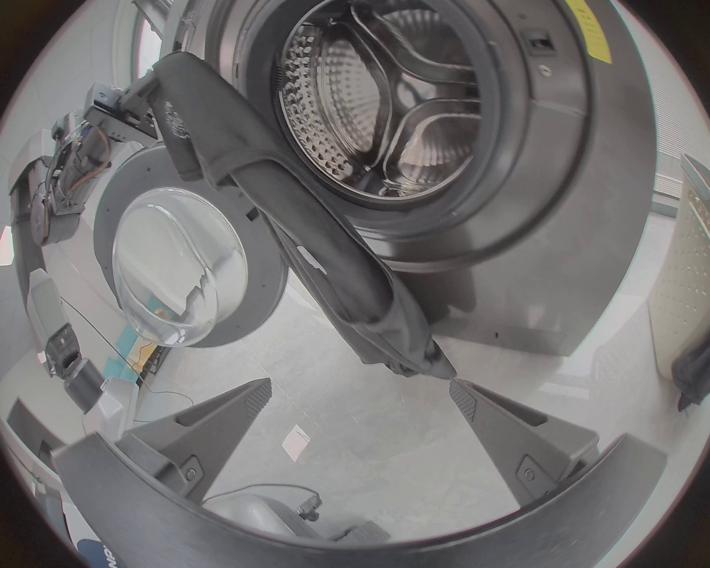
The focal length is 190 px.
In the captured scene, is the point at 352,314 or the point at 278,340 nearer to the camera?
the point at 352,314

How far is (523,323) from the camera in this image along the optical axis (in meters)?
0.244

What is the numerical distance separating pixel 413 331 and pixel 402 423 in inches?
11.31

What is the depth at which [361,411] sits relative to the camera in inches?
16.06

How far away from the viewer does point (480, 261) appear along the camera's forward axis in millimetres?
211

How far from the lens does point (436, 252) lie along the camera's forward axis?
24.7 cm

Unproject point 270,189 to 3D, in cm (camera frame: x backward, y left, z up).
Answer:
(-12.4, 6.1, 6.9)

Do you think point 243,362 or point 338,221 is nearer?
point 338,221

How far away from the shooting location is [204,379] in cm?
87.1

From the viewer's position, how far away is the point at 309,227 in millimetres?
141

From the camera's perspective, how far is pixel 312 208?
14.0 centimetres

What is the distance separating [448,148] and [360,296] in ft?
1.395

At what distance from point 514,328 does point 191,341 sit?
1.852 feet

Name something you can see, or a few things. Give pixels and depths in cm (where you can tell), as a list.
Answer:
- black garment (319,243): 14.7 cm
- dark cloth (694,374)

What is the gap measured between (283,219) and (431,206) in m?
0.164

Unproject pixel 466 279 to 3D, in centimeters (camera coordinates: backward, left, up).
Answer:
(-24.7, -15.6, 0.7)

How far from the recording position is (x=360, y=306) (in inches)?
6.85

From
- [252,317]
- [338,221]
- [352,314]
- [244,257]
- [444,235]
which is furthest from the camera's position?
[252,317]
